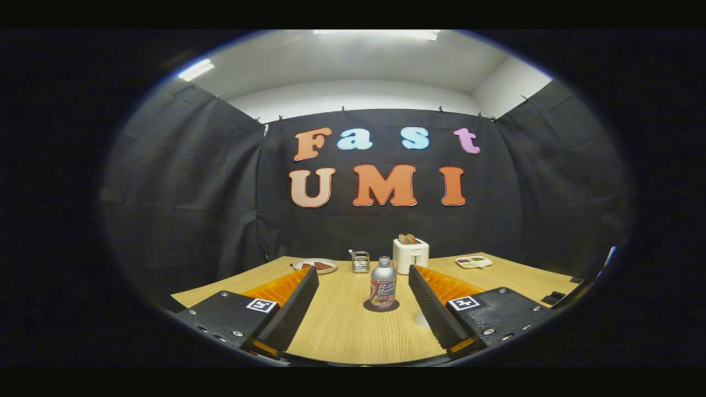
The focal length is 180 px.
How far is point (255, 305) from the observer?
2.61 inches

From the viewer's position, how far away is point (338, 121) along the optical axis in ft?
3.64

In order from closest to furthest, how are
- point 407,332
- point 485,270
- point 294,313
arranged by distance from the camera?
point 294,313, point 407,332, point 485,270

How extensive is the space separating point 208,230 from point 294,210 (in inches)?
23.14

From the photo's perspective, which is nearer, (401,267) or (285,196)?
(401,267)

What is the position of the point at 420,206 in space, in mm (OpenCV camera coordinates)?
(365, 4, 996)

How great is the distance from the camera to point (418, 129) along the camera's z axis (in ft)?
3.38

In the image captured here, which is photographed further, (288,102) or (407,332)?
(288,102)

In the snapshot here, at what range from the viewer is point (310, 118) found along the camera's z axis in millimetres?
1144

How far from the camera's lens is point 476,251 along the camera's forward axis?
0.92 meters

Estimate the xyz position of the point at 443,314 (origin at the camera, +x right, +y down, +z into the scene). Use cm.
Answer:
(4.2, 6.0, 6.5)

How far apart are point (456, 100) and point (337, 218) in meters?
1.59

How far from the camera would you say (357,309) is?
1.424 feet

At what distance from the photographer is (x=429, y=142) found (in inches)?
39.85

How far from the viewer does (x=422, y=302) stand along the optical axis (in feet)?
0.32

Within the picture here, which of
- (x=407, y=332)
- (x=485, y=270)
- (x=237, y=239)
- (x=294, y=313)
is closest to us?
(x=294, y=313)

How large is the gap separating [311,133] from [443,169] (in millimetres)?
901

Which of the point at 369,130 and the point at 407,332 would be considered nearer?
the point at 407,332

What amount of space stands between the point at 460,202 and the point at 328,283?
2.910 ft

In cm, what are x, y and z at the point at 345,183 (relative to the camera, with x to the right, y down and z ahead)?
(-6.9, -15.4, 106.7)

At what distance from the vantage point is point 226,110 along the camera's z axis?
82.6 cm

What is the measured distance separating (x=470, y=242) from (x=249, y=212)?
4.781ft

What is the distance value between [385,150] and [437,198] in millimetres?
451
